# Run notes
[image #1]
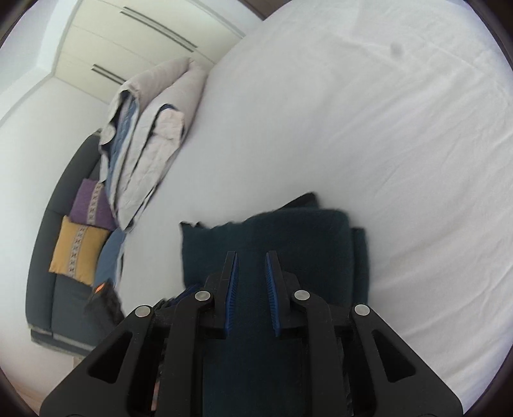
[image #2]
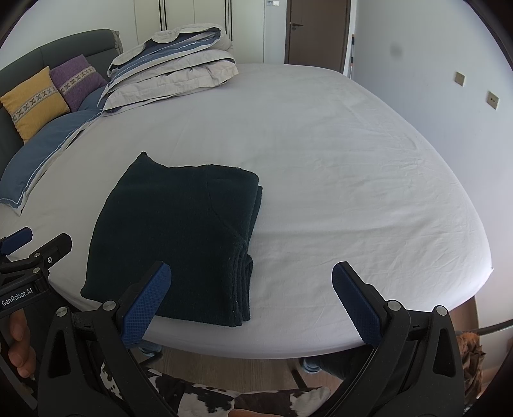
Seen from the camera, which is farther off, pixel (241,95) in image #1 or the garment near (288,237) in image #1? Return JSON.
{"estimate": "pixel (241,95) in image #1"}
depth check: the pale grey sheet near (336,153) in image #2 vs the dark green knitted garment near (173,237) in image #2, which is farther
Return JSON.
{"estimate": "pale grey sheet"}
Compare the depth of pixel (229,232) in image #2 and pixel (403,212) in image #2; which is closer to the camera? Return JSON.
{"estimate": "pixel (229,232) in image #2"}
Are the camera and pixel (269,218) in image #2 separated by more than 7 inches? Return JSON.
{"estimate": true}
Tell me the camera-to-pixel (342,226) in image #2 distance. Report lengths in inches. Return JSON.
{"estimate_in": 13}
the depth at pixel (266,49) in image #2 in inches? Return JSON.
{"estimate_in": 102}
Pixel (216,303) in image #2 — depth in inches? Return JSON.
{"estimate_in": 8}
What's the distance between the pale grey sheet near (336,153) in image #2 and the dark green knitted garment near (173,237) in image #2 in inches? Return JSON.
{"estimate_in": 17}
